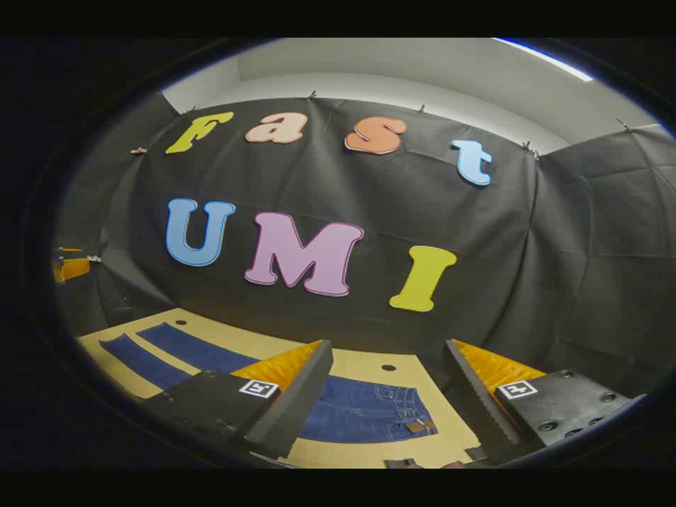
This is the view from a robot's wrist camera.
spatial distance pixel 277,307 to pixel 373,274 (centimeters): 38.2
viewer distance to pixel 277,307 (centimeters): 75.5
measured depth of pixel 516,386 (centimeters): 4.5
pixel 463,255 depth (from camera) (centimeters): 66.9
